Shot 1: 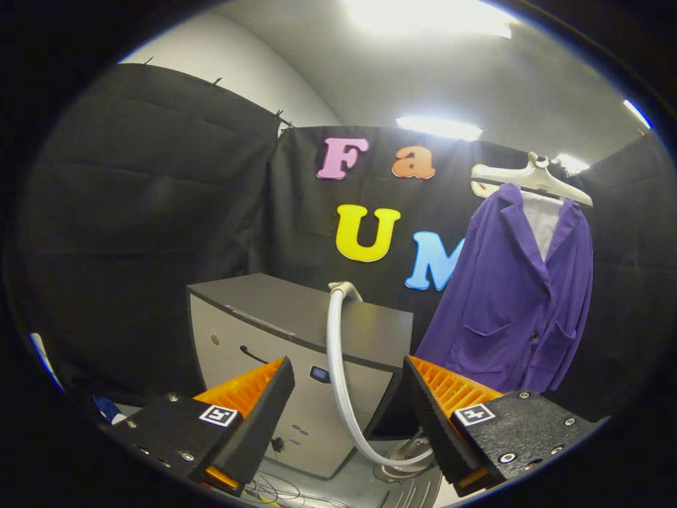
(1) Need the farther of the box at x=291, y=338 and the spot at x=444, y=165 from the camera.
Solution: The spot at x=444, y=165
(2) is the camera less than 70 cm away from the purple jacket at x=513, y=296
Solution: Yep
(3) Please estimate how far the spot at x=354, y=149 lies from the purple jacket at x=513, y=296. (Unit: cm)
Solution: 115 cm
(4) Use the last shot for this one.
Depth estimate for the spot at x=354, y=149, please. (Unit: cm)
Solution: 119 cm
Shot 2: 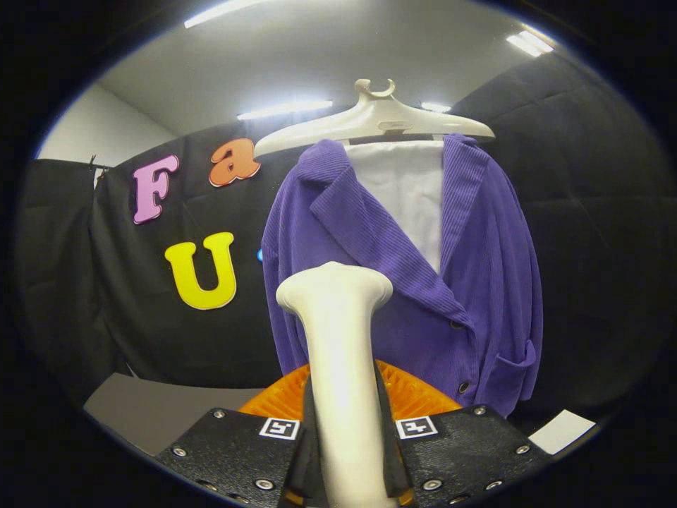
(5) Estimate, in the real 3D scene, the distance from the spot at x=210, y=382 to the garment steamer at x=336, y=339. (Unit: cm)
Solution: 99 cm
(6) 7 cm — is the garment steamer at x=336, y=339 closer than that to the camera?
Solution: Nope
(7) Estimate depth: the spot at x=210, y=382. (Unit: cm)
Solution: 72 cm
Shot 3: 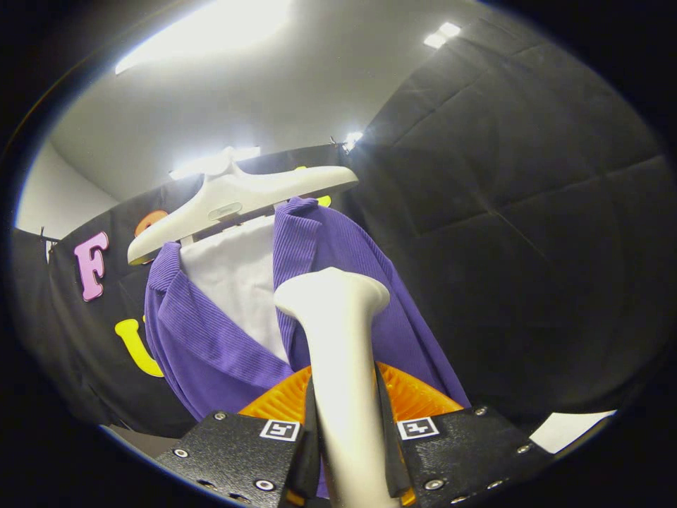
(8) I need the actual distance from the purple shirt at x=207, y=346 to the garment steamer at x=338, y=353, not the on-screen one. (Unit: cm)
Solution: 20 cm
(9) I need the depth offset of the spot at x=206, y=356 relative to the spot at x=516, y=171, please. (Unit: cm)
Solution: -20 cm
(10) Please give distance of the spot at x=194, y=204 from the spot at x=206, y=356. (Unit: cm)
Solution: 25 cm
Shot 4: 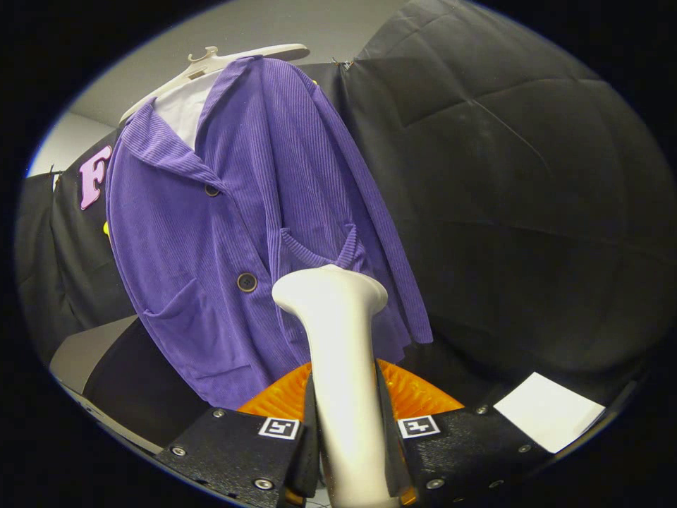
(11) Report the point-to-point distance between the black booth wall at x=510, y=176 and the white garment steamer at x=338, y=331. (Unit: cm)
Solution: 55 cm
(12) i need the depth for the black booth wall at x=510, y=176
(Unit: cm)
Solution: 40 cm
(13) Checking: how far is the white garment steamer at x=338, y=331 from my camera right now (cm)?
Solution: 12 cm
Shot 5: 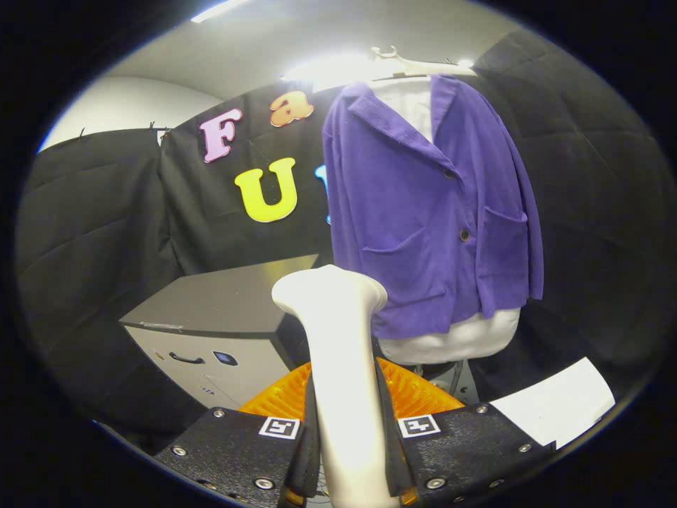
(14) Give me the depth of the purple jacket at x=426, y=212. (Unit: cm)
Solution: 39 cm
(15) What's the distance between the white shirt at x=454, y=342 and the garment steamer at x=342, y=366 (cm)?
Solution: 44 cm
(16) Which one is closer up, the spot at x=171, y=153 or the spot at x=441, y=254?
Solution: The spot at x=441, y=254
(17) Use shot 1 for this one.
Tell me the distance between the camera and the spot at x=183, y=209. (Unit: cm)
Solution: 79 cm
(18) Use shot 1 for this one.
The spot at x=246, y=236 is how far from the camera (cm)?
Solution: 113 cm
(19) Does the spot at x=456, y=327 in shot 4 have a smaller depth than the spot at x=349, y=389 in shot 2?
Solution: Nope
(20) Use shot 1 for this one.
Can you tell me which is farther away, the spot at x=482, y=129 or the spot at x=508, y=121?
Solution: The spot at x=482, y=129
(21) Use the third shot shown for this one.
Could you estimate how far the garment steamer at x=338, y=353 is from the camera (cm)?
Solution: 11 cm
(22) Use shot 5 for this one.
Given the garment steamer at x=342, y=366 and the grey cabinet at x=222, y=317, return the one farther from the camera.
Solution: The grey cabinet
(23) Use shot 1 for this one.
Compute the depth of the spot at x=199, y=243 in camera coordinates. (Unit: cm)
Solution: 89 cm
